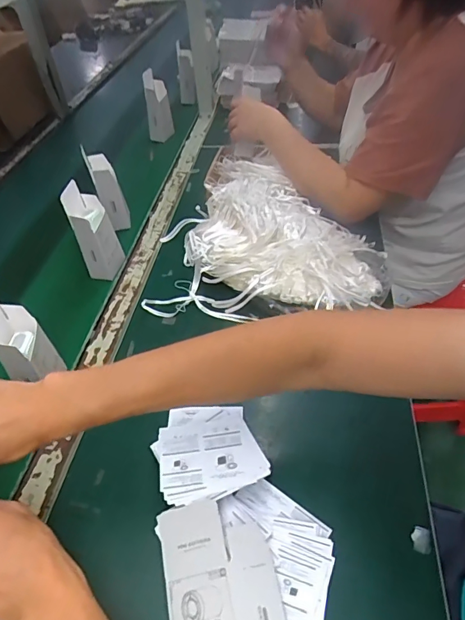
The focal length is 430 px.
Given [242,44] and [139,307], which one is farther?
[242,44]

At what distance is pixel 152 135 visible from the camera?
3.442 feet

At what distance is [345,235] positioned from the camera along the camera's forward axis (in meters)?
0.705

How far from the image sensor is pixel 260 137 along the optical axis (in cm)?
78.1

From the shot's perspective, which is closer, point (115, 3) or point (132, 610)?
point (132, 610)

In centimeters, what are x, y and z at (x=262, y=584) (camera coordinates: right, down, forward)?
(2.7, 24.3, 38.0)

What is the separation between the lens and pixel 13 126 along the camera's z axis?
119.5 cm

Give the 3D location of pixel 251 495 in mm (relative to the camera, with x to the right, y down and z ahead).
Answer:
(21, 200, 464)

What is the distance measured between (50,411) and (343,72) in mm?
1413

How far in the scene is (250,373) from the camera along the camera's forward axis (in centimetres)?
38.7

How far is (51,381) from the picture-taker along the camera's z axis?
398 millimetres

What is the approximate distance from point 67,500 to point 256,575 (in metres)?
0.227

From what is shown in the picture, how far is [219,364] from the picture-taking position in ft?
1.255

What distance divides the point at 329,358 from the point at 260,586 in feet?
0.690

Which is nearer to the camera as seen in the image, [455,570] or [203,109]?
[455,570]

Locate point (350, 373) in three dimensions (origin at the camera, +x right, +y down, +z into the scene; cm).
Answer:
(10.1, 5.5, 37.0)

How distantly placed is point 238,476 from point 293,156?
55.8cm

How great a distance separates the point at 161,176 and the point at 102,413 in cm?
85.8

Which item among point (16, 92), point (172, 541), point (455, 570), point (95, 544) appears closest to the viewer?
point (172, 541)

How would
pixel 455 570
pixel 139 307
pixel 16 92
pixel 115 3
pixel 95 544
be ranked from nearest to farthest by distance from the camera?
1. pixel 95 544
2. pixel 455 570
3. pixel 139 307
4. pixel 16 92
5. pixel 115 3

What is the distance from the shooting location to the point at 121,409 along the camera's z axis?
0.382 meters

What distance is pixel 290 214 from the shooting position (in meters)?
0.673

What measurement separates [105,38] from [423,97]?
1565mm
